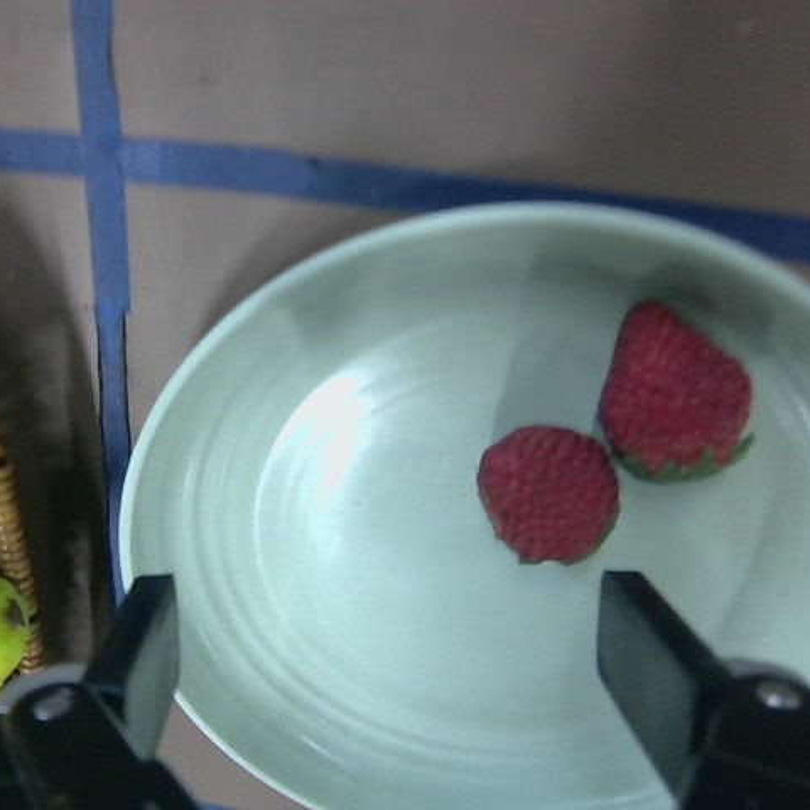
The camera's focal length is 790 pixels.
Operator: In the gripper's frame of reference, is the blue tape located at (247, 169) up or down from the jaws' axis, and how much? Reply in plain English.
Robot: The TCP, moving up or down in the end effector's frame to center on the blue tape located at (247, 169), needs to go 8.6 cm up.
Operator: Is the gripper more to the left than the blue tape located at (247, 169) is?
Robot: No
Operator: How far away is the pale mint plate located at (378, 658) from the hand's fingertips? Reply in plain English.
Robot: The gap from the gripper tips to the pale mint plate located at (378, 658) is around 8.0 cm.
